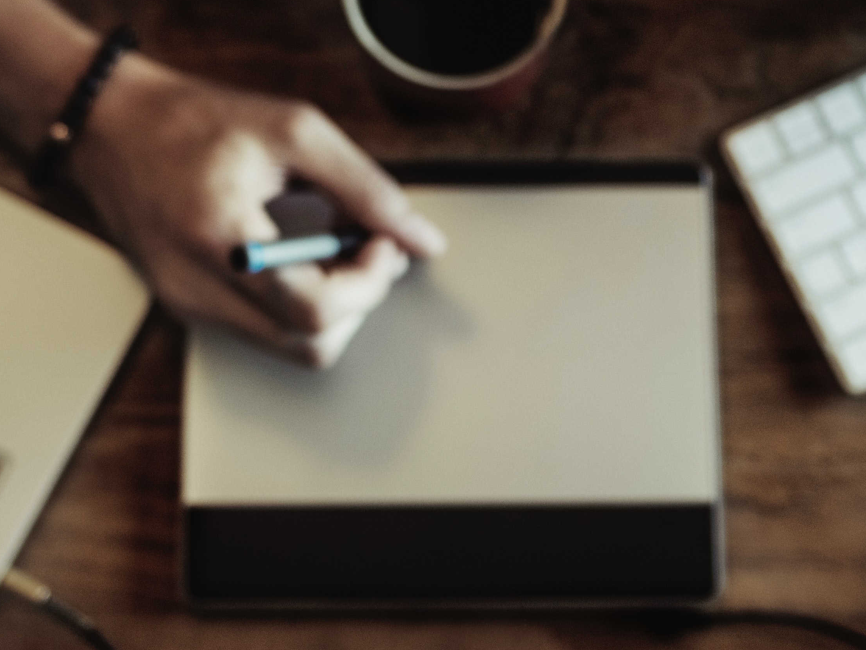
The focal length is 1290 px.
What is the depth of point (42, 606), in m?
0.53
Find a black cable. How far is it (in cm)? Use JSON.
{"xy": [835, 633], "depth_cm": 53.0}
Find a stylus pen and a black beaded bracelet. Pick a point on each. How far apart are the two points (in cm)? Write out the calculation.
Stylus pen: pixel (294, 249), depth ≈ 48.5 cm
Black beaded bracelet: pixel (77, 109), depth ≈ 52.9 cm
Offset across the image ≈ 11.6 cm
Depth offset = 52.9 − 48.5 = 4.4 cm
Distance = √(offset across the image² + depth offset²) = √(11.6² + 4.4²) = 12.4 cm
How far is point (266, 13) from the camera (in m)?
0.55
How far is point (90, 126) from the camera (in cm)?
53.3
